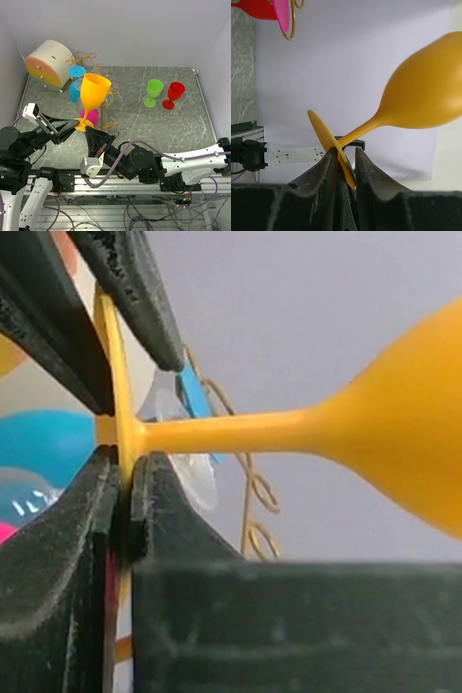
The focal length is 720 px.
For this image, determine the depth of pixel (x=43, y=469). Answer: 43.0 centimetres.
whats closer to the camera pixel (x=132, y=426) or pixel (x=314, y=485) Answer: Pixel (x=132, y=426).
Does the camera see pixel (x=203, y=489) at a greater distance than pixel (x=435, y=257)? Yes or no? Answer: No.
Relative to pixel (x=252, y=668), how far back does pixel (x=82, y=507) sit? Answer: 7.3 centimetres.
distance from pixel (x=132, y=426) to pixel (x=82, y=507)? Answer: 5.3 centimetres.
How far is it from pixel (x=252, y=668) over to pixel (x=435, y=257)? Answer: 81.0 centimetres.
